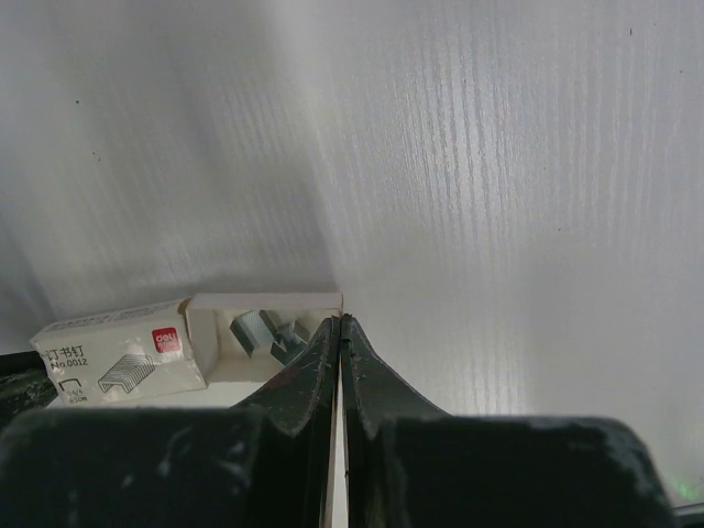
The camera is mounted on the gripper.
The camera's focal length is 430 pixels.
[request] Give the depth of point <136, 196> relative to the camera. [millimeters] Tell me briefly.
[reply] The depth of point <136, 196> is 144 mm.
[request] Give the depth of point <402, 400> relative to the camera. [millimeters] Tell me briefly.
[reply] The depth of point <402, 400> is 79 mm.
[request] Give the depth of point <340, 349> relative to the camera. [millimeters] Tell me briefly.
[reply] The depth of point <340, 349> is 112 mm.
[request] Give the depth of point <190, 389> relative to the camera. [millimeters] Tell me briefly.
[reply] The depth of point <190, 389> is 153 mm.
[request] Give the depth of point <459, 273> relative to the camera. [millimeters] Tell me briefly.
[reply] The depth of point <459, 273> is 159 mm.
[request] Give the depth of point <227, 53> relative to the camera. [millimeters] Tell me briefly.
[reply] The depth of point <227, 53> is 129 mm.
